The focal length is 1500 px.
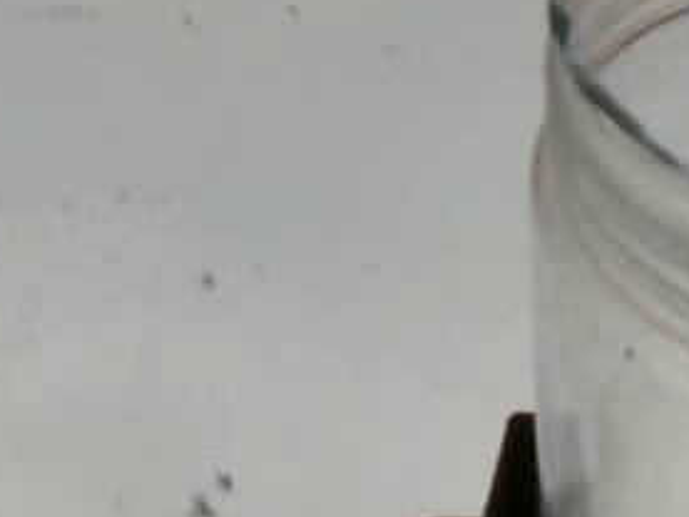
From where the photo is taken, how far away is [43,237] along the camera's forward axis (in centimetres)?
51.8

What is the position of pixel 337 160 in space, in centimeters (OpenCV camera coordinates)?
(-0.3, -3.6, 54.4)

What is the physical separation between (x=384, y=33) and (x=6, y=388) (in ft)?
0.72

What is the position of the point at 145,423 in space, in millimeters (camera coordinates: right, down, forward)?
(-59, 49, 455)

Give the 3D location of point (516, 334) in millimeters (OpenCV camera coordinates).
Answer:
(54, 24, 476)

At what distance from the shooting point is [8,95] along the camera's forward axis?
578 millimetres

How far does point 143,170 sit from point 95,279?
0.187ft

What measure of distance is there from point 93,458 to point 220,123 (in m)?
0.16

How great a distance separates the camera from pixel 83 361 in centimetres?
47.5

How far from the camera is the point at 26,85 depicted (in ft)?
1.91

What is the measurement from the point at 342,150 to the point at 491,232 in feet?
0.23

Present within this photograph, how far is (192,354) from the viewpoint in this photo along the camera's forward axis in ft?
1.56

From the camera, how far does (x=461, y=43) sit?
0.60 m

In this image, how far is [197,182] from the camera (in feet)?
1.76

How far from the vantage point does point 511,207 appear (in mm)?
521

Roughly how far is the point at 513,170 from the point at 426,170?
31 mm

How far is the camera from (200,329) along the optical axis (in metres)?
0.48

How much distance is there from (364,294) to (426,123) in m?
0.09
